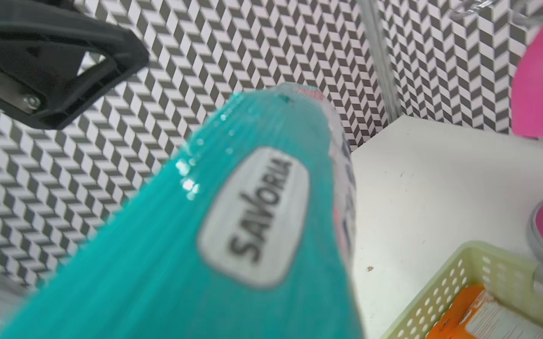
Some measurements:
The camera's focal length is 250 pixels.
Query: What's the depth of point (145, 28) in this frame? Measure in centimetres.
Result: Roughly 54.0 cm.
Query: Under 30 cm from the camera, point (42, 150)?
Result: Nope
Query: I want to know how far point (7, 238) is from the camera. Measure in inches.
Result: 22.2 in, roughly.
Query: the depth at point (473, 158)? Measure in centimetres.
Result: The depth is 46.2 cm.
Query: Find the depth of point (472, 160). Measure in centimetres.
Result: Its depth is about 46.1 cm.
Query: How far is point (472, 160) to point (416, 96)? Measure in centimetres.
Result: Close to 22.8 cm.
